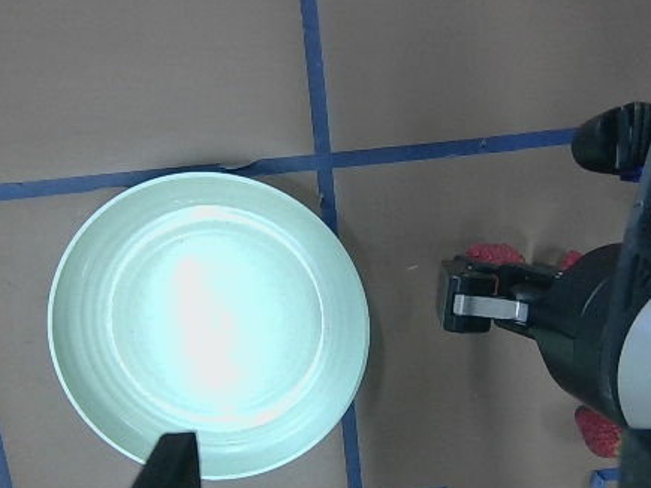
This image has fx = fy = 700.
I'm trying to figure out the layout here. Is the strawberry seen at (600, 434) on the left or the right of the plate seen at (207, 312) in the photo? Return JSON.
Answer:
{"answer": "right"}
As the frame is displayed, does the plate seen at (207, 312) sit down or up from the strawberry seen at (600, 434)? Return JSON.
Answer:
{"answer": "up"}
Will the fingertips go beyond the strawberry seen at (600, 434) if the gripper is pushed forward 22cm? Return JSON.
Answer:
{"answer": false}
